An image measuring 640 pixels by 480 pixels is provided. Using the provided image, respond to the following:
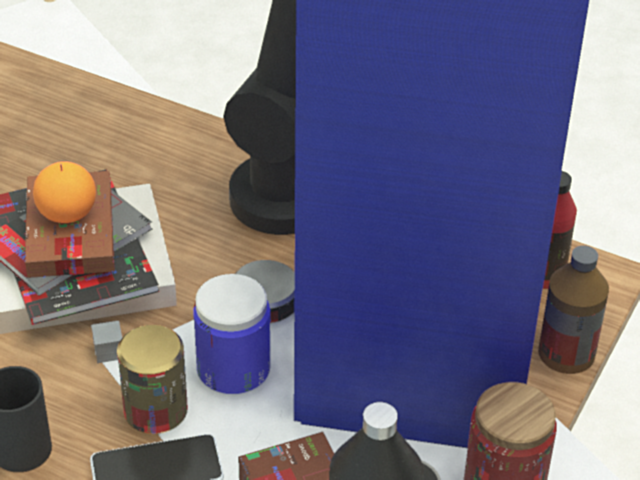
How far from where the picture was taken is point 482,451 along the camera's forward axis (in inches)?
61.68

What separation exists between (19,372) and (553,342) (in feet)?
2.03

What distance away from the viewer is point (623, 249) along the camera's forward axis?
9.667ft

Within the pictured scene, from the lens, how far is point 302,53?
1.39 m

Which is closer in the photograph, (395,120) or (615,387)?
(395,120)

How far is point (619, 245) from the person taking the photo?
9.693 ft

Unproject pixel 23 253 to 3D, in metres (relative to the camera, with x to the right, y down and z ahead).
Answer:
(-0.363, 0.017, 1.855)

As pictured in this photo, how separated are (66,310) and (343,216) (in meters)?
0.45

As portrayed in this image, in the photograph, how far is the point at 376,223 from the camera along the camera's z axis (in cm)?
151.5

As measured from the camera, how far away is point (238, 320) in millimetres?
1697

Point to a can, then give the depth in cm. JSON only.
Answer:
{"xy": [153, 378], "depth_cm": 166.3}

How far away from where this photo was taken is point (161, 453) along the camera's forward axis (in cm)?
170.0

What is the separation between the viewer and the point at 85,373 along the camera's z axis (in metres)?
1.80

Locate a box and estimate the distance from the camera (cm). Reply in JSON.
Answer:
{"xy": [71, 239], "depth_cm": 183.5}

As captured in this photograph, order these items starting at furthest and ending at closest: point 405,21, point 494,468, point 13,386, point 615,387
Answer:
point 615,387 → point 13,386 → point 494,468 → point 405,21

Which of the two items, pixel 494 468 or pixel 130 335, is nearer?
pixel 494 468

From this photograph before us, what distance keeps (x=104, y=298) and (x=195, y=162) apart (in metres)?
0.33

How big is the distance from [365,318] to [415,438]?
19.5 cm

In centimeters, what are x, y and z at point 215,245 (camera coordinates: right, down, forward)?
(-13.5, 0.7, 196.5)
